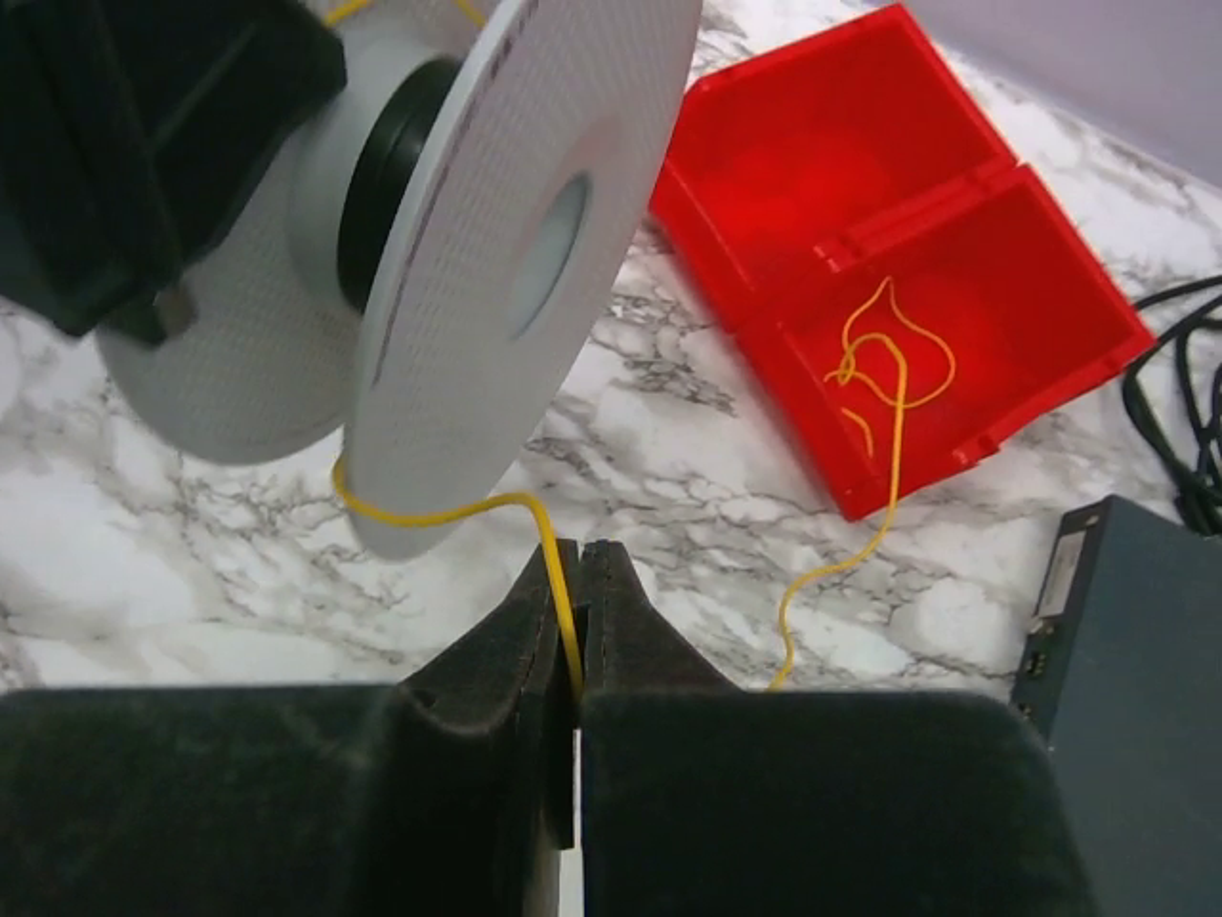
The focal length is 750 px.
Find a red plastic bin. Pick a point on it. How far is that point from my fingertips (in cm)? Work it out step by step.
Where the fingertips would meet: pixel (585, 562), depth: about 14.9 cm
Red plastic bin: pixel (833, 167), depth: about 48.4 cm
Forward = object depth - fingertip depth = 48.4 - 14.9 = 33.5 cm
Right of the fingertips: about 14.7 cm
Down from the fingertips: about -21.1 cm
Straight-line distance = sqrt(forward^2 + right^2 + down^2) = sqrt(33.5^2 + 14.7^2 + (-21.1)^2) = 42.2 cm
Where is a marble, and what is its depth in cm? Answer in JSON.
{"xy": [159, 568], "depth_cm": 37.1}
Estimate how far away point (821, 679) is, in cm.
39.4
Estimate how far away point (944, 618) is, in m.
0.411
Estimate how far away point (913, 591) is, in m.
0.414
